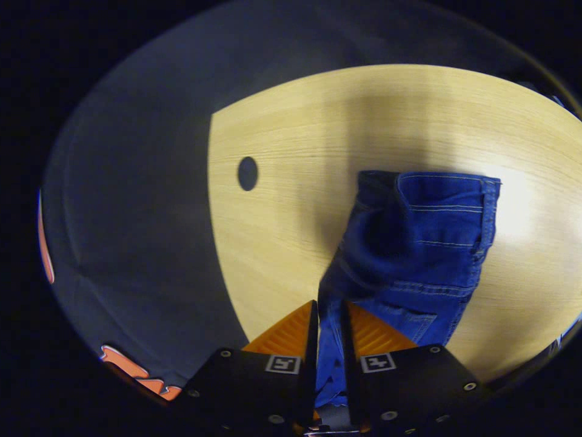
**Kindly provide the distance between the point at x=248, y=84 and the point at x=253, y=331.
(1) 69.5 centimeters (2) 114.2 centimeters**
1

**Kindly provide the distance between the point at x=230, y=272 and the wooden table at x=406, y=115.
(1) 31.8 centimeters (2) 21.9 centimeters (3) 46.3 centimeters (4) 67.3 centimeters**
3

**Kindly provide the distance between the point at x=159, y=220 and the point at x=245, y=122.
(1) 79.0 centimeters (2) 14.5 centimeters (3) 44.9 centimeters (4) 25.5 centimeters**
4

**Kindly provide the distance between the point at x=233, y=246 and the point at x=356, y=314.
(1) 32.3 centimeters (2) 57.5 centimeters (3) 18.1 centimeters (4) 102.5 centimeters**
1

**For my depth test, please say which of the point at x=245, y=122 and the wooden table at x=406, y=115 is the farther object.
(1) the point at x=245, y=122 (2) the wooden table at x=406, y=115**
1

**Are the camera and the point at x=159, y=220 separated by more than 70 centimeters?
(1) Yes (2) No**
2

